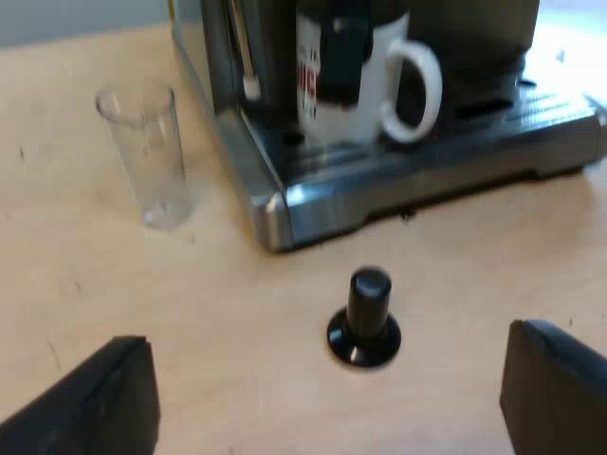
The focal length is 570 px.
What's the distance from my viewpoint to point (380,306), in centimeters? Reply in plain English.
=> From the viewpoint of this photo, point (380,306) is 33.9 cm away.
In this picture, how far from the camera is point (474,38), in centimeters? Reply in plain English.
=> Point (474,38) has a depth from the camera of 52.6 cm.
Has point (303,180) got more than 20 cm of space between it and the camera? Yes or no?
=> Yes
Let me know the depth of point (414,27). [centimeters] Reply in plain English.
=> Point (414,27) has a depth from the camera of 49.2 cm.
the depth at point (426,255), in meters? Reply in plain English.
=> Looking through the camera, point (426,255) is about 0.444 m away.
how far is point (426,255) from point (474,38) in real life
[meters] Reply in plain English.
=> Measured in 3D, the distance from point (474,38) to point (426,255) is 0.220 m.
